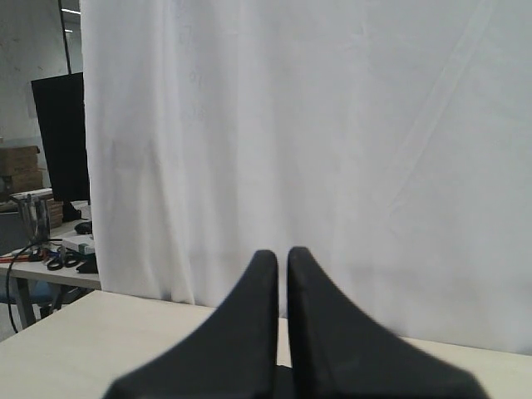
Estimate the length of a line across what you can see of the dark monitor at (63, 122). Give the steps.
Actual span ≈ 41.8 cm
Edges: (56, 76), (75, 200)
Apparent span = √((75 - 56)² + (200 - 76)²) = 125 px
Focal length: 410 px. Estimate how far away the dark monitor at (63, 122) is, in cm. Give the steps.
Distance from the camera = focal length · actual span / apparent span = 410 · 41.8 / 125 = 137.1 cm
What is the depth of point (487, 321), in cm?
68.7
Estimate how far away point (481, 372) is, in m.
0.633
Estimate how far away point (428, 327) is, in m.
0.725
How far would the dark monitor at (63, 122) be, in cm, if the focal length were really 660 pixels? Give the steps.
Distance from the camera = focal length · actual span / apparent span = 660 · 41.8 / 125 = 220.7 cm
